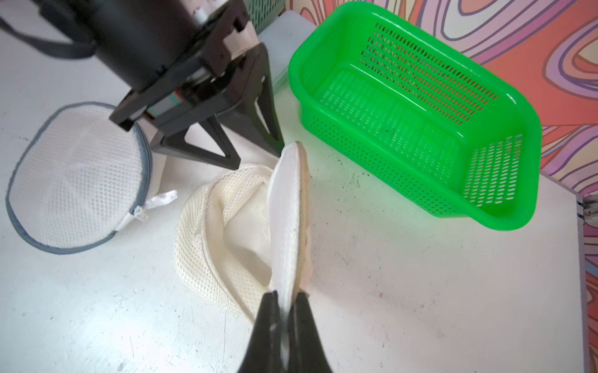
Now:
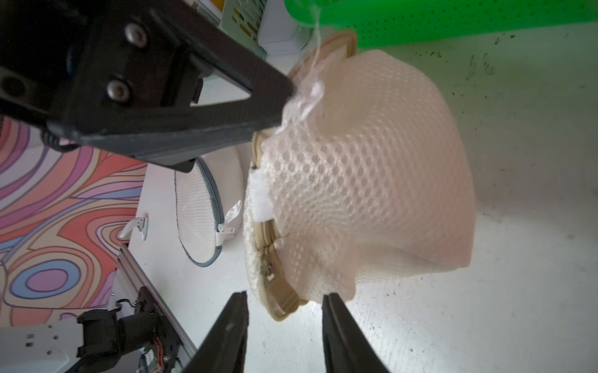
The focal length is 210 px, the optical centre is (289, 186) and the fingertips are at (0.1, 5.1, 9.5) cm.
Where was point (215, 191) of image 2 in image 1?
[150, 169]
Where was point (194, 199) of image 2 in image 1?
[109, 163]
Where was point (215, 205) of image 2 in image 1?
[145, 184]
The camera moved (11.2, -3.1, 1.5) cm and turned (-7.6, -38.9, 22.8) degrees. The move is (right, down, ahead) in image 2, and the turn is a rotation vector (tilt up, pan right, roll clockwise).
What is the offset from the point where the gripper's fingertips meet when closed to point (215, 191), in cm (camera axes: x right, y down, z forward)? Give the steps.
In image 1: (150, 169)
Lens distortion: small
Without the rotation = (150, 169) rotated by (7.6, 38.9, -22.8) degrees = (304, 166)
Shift in x = 304 - 215 = 89 px
Pixels from centre = 304 - 289 = 15 px
Depth = (focal length * move right - pixels from centre * move ahead) / shift = (210 * 11.2 - 15 * 1.5) / 89 = (2352 - 22.5) / 89 = 2329.5 / 89 = 26.2 cm
Right of the camera = (x - centre x) * depth / focal length = (215 - 289) * 26.2 / 210 = -9.2 cm
Down from the camera = (y - centre y) * depth / focal length = (191 - 186) * 26.2 / 210 = 0.6 cm
Offset = (right, down, depth) - fingertips = (-9.2, 0.6, 26.2) - (0.1, 5.1, 9.5) = (-9.3, -4.5, 16.7) cm
Between the fingers? no
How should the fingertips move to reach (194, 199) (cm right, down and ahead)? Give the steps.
In image 1: (109, 163)
Lens distortion: small
Without the rotation = (109, 163) rotated by (7.6, 38.9, -22.8) degrees = (279, 174)
Shift in x = 279 - 194 = 85 px
Pixels from centre = 279 - 289 = -10 px
Depth = (focal length * move right - pixels from centre * move ahead) / shift = (210 * 11.2 - (-10) * 1.5) / 85 = (2352 - (-15)) / 85 = 2367 / 85 = 27.8 cm
Right of the camera = (x - centre x) * depth / focal length = (194 - 289) * 27.8 / 210 = -12.6 cm
Down from the camera = (y - centre y) * depth / focal length = (199 - 186) * 27.8 / 210 = 1.7 cm
Offset = (right, down, depth) - fingertips = (-12.6, 1.7, 27.8) - (0.1, 5.1, 9.5) = (-12.7, -3.4, 18.3) cm
Between the fingers? no
